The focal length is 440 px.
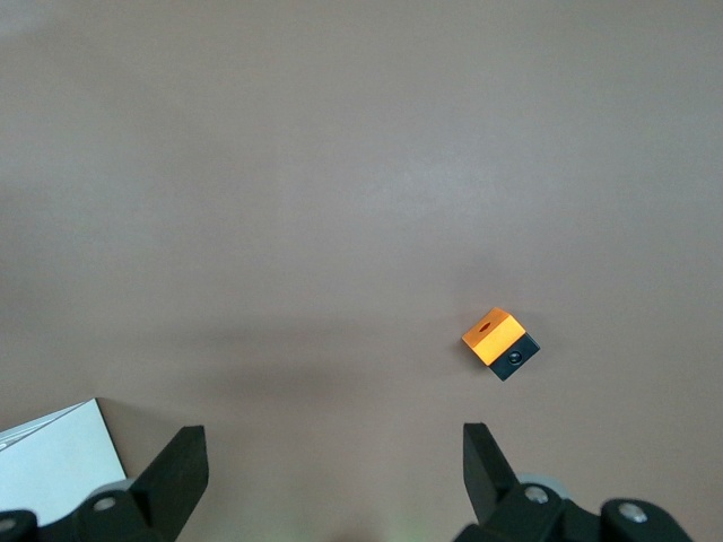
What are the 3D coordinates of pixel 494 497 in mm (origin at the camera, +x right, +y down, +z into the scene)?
(35, 60, 117)

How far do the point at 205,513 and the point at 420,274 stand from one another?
52.2 cm

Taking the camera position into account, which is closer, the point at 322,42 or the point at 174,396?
the point at 322,42

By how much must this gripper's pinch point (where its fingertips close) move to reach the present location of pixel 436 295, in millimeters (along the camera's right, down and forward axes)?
(122, -25, 508)

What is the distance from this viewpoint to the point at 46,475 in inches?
21.67

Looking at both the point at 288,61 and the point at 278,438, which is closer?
the point at 288,61

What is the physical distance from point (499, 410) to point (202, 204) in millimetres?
561

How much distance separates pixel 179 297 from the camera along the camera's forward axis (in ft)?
2.226

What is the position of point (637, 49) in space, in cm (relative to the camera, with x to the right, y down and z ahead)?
(40.3, -33.0, 63.7)

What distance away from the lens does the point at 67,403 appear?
693 millimetres

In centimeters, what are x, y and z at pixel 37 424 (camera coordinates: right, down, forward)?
(-48.8, 22.6, 64.7)

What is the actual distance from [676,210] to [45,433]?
37.30 inches

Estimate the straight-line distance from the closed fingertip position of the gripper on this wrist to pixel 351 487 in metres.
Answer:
0.606

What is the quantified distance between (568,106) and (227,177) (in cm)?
52.3

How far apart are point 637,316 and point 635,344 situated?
44 mm

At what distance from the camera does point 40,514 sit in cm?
52.5

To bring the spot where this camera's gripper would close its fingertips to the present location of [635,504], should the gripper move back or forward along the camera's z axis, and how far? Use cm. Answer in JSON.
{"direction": "back", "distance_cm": 6.3}

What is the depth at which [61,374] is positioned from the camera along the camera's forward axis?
691 mm

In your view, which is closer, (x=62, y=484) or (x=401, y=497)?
(x=62, y=484)

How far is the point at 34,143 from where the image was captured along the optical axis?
2.178 ft

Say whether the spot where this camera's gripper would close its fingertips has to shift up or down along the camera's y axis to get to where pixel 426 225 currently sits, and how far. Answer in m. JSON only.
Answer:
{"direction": "up", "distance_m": 0.132}

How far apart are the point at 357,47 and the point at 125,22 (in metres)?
0.349

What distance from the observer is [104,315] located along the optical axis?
68.3 centimetres

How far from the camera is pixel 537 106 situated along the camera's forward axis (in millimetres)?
647

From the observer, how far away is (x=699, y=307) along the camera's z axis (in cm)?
66.6
